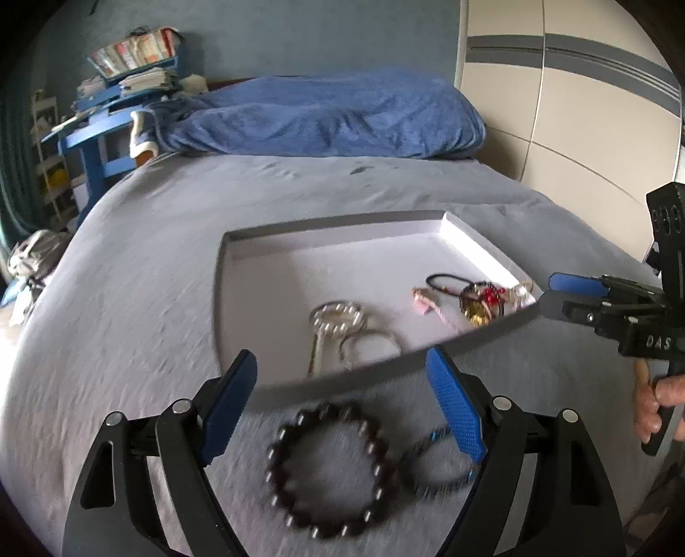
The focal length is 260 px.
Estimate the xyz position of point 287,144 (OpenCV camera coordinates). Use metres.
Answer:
(-0.193, -0.477, 0.807)

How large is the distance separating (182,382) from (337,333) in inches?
5.12

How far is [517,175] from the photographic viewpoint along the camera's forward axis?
1.25 metres

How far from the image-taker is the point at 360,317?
0.22m

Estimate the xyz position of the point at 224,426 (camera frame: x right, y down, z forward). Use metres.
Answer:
(-0.039, 0.048, 0.072)

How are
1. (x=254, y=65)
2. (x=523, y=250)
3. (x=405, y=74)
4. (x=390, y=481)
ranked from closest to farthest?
(x=390, y=481), (x=523, y=250), (x=405, y=74), (x=254, y=65)

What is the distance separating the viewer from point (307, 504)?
0.11 metres

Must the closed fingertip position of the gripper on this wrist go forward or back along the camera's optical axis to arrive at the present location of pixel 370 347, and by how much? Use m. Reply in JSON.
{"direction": "forward", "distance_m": 0.072}

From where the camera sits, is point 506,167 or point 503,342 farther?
point 506,167

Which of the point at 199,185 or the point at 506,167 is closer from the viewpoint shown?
the point at 199,185

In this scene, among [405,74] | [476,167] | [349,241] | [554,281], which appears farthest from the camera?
[405,74]

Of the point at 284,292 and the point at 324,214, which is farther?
the point at 324,214

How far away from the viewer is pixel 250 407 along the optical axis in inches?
5.65

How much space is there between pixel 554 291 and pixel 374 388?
0.487 ft

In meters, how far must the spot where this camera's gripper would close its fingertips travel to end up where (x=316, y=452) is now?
0.07

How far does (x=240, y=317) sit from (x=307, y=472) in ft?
0.46

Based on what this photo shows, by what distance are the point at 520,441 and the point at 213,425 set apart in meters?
0.09

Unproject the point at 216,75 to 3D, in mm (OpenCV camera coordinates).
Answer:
(-769, -1266, 1095)

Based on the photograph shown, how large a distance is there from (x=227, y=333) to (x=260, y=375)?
0.133 feet

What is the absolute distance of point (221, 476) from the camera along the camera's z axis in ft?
0.37

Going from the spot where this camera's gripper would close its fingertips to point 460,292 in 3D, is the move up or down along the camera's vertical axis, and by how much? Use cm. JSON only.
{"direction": "up", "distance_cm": 2.5}

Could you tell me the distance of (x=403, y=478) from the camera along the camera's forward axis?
12.2 cm

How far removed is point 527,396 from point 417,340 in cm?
11.0

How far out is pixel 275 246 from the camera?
290mm

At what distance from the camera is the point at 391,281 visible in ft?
0.88

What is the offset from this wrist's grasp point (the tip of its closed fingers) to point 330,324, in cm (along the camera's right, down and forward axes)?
(-1.0, -0.1, 8.3)

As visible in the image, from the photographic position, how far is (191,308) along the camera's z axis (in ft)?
0.73
